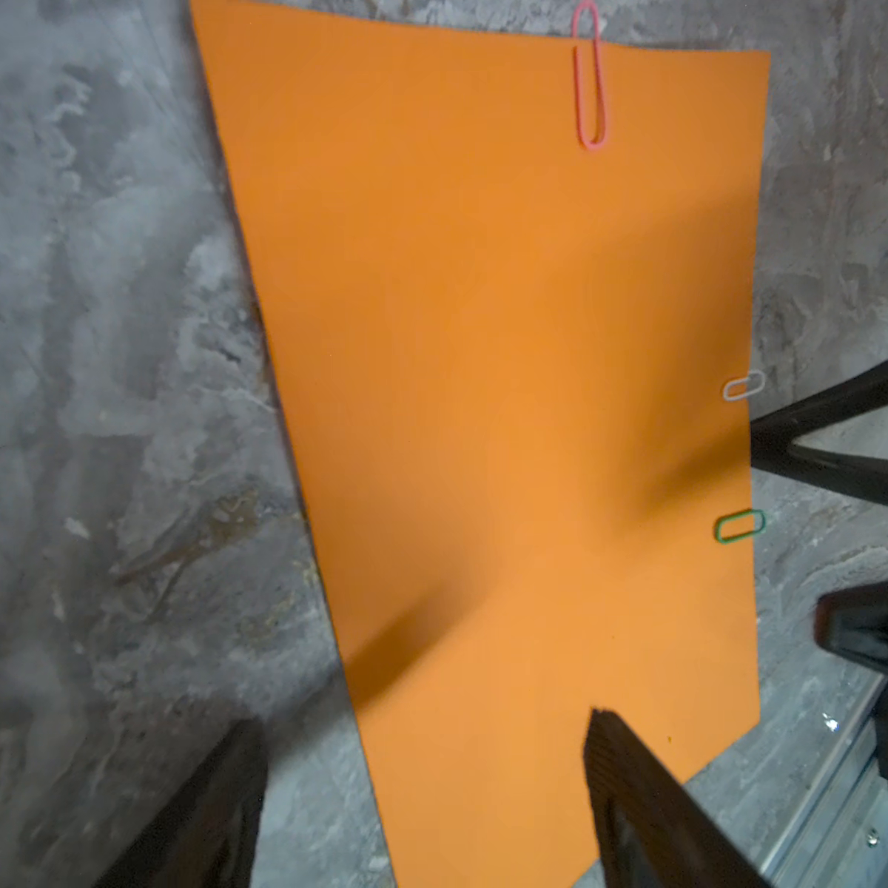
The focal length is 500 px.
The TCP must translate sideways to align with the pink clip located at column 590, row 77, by 39 millimeters to the right.
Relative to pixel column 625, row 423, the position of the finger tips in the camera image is lower.
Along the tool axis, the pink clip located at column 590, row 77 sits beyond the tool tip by 82 millimeters.
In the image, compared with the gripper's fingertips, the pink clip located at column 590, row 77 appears higher.
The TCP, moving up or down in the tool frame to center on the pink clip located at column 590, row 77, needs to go 110 millimeters up.
